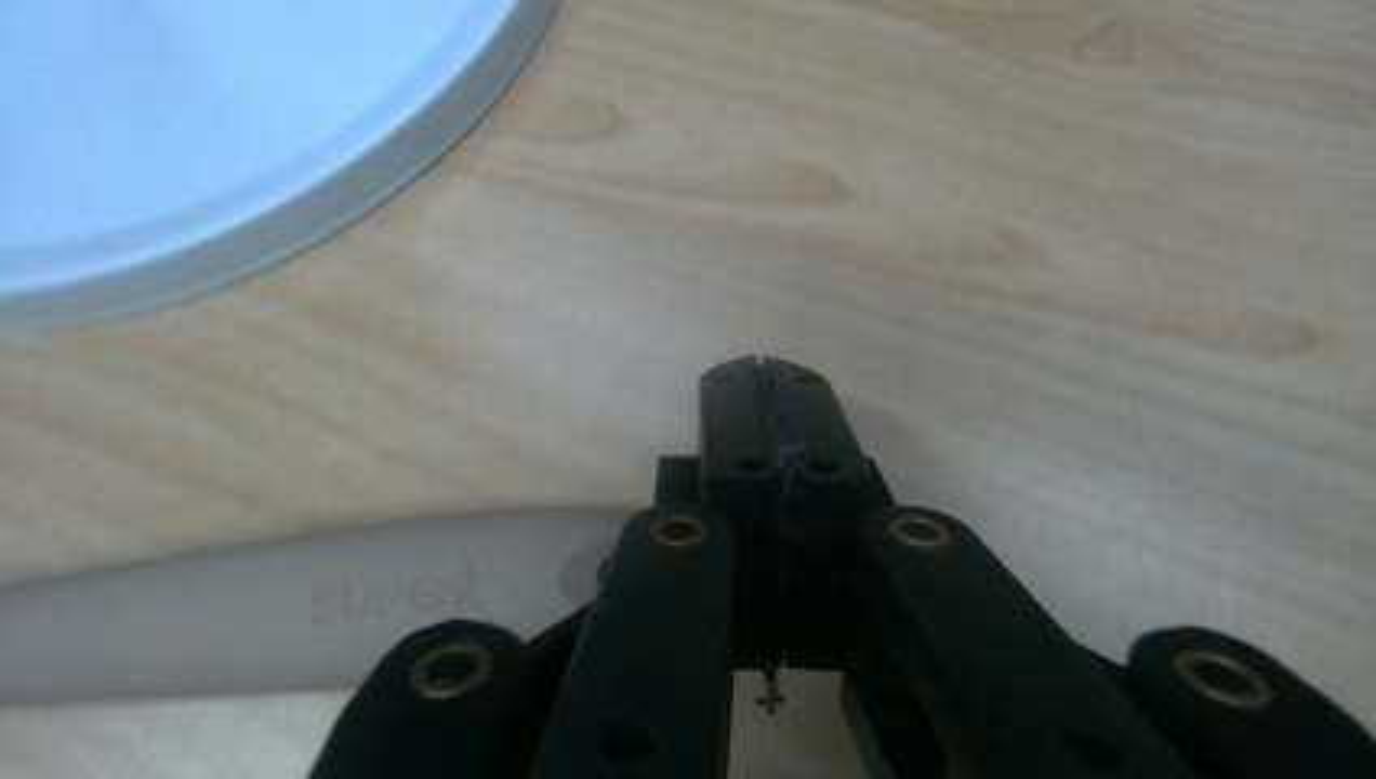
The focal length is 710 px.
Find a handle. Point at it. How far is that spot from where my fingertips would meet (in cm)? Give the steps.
Where the fingertips would meet: at (742, 430), depth ≈ 11.2 cm
Handle: at (326, 611), depth ≈ 11.4 cm
Ahead = object depth - fingertip depth = 11.4 - 11.2 = 0.2 cm
Right of the fingertips ≈ -6.7 cm
Down from the fingertips ≈ 3.0 cm
Total distance = √(ahead² + right² + down²) = √(0.2² + (-6.7)² + 3.0²) = 7.3 cm
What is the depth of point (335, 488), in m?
0.122
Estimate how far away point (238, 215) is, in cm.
13.4
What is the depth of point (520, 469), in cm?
12.1
